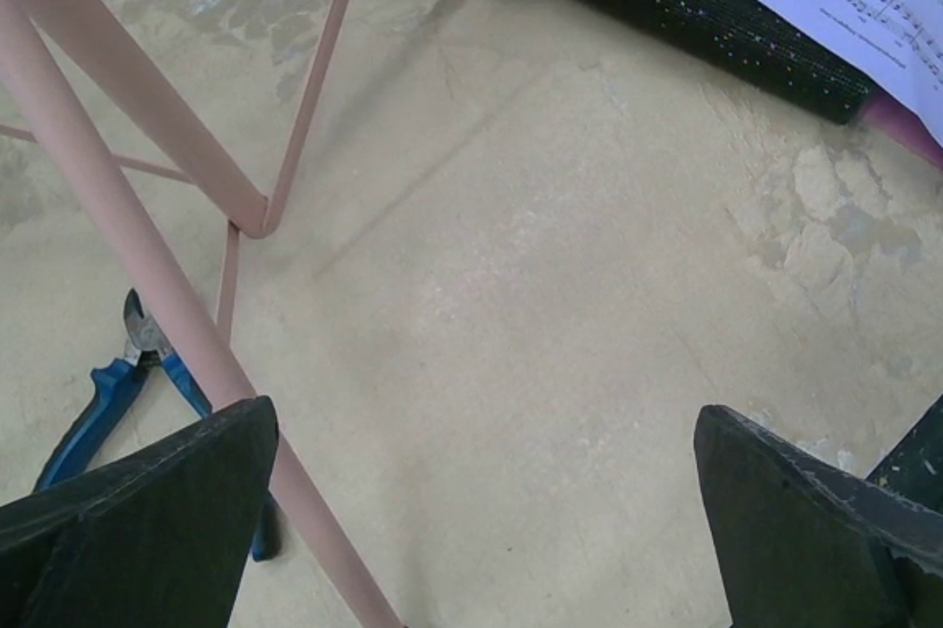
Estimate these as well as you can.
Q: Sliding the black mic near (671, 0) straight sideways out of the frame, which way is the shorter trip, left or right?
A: Right
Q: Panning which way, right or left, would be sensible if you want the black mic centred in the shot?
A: Right
